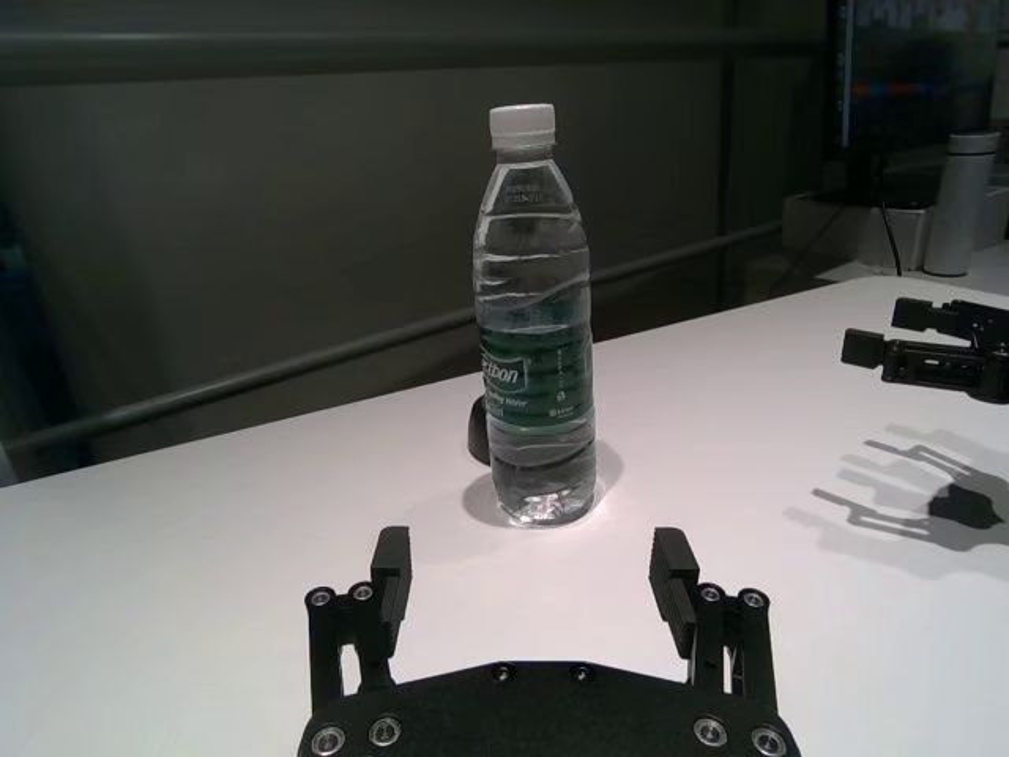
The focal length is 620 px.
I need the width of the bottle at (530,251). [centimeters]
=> 5.9cm.
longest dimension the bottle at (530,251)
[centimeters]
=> 22.9cm.
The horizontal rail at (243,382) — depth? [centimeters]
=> 78.0cm.
